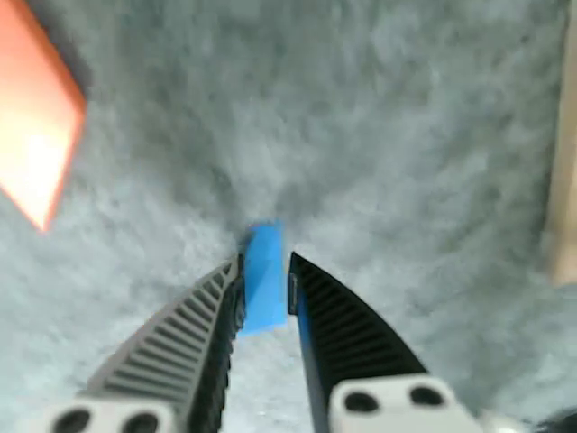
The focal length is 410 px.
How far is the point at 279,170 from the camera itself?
13.1 cm

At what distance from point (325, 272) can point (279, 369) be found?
8.3 centimetres

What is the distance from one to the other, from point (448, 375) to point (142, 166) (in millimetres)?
193

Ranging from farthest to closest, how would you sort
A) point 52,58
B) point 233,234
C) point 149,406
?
point 233,234 > point 52,58 > point 149,406

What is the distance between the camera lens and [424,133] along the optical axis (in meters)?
0.13

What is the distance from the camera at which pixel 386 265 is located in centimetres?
16.2

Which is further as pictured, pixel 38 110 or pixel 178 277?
pixel 178 277

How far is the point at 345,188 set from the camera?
139 mm

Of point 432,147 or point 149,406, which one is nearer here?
point 149,406

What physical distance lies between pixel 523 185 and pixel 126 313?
15.5cm

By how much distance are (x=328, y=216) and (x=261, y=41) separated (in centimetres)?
6.3

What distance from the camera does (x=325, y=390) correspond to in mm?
79

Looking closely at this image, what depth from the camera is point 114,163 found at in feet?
0.40

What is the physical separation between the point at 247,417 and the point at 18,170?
6.35 inches

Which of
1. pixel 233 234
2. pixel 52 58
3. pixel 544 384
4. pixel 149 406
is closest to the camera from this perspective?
pixel 149 406

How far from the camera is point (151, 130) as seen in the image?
0.384 ft

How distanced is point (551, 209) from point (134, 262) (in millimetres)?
150

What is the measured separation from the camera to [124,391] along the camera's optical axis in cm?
7.9

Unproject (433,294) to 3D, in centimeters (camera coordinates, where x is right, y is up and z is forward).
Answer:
(6.5, -3.5, 17.6)

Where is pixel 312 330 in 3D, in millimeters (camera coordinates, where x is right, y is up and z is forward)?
(7, -27, 95)

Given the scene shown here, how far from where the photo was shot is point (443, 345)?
0.20 m

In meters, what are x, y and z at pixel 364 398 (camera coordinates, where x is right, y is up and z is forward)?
(0.015, -0.033, 0.074)

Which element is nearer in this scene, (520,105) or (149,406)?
(149,406)
